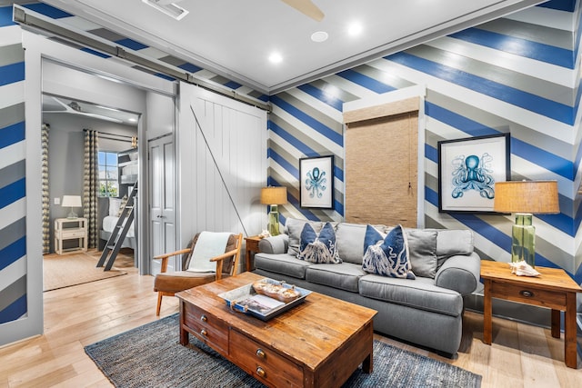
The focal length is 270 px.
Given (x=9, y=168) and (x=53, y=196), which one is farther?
(x=53, y=196)

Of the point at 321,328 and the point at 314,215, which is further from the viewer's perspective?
the point at 314,215

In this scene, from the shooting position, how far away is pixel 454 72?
2887 mm

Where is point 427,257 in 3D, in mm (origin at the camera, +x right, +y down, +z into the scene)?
(1299, 604, 2570)

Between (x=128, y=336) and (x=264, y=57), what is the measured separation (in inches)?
135

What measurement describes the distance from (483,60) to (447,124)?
68 cm

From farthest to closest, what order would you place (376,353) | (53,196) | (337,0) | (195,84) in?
(53,196) > (195,84) > (337,0) > (376,353)

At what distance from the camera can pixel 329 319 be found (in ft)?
5.75

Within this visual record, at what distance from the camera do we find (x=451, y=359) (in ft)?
6.66

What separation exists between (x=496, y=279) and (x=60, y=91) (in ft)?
16.6

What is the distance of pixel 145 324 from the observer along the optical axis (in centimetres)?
257

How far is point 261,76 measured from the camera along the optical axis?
13.4 feet

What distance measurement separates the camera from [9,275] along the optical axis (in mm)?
2244

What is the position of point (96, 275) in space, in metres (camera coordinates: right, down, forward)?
(-2.95, 1.24, 4.11)

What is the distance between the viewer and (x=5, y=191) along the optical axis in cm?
223

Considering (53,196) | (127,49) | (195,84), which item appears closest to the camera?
(127,49)

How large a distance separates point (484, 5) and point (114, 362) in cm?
440

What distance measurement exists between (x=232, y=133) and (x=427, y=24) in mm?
2768

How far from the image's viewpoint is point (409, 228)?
9.91ft

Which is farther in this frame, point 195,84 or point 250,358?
point 195,84

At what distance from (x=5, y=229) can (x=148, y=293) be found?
1.60 m

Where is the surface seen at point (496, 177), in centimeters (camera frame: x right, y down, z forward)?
(203, -16, 268)

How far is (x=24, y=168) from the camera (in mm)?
2320
